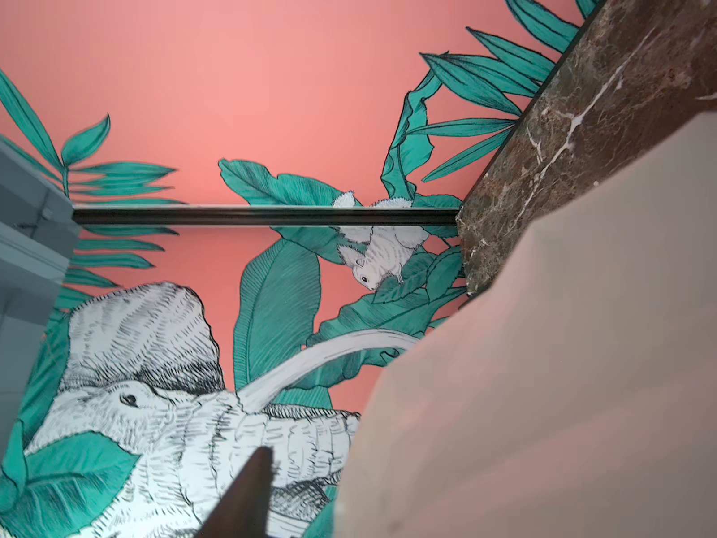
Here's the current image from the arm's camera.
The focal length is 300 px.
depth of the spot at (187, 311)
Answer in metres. Estimated at 0.656 m.
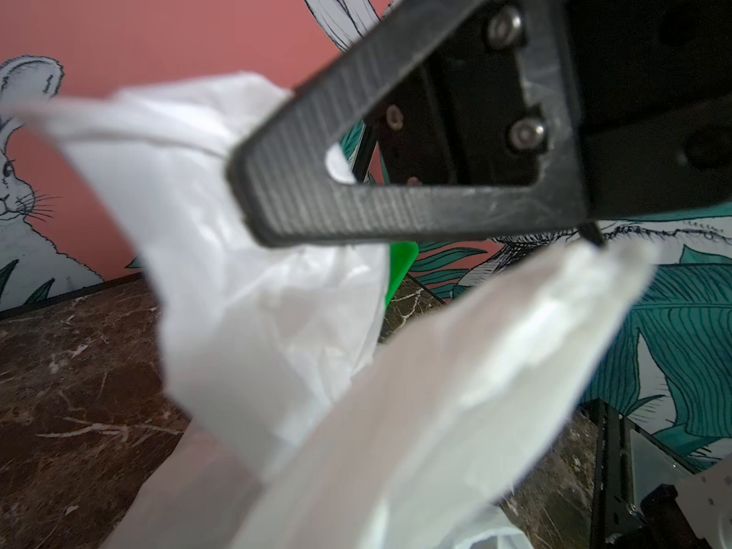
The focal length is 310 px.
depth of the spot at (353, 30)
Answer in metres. Estimated at 0.603 m.
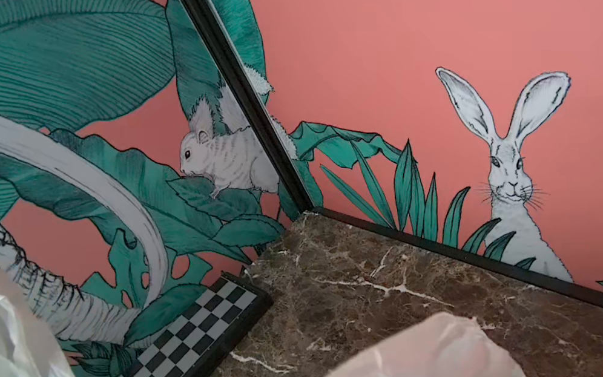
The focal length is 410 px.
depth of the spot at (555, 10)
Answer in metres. Estimated at 0.369 m.
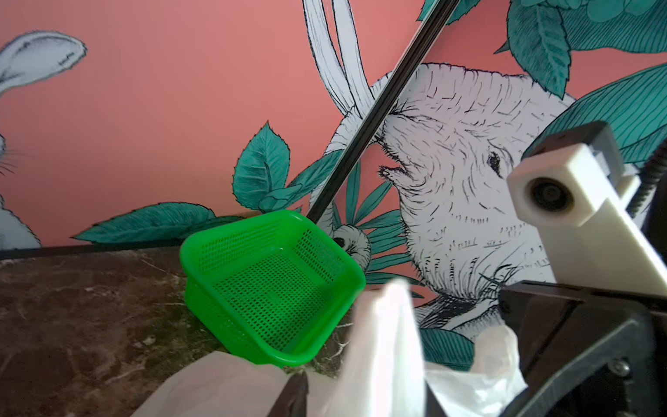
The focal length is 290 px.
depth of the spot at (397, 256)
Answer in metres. Estimated at 0.778 m.
